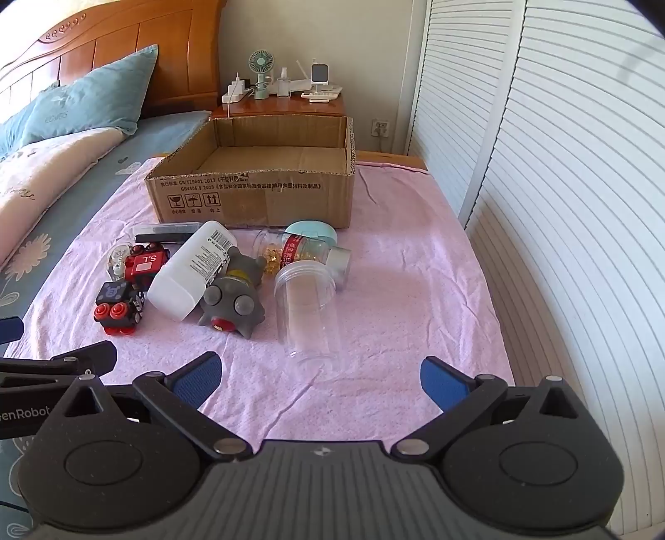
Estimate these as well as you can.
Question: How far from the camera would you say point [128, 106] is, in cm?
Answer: I'd say 81.7cm.

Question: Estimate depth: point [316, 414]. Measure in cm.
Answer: Its depth is about 22.0cm.

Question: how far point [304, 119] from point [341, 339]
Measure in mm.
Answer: About 406mm apart.

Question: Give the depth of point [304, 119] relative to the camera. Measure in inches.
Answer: The camera is 19.2in from point [304, 119].

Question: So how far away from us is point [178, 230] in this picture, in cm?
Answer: 31.0cm or so.

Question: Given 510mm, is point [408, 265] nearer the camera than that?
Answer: Yes

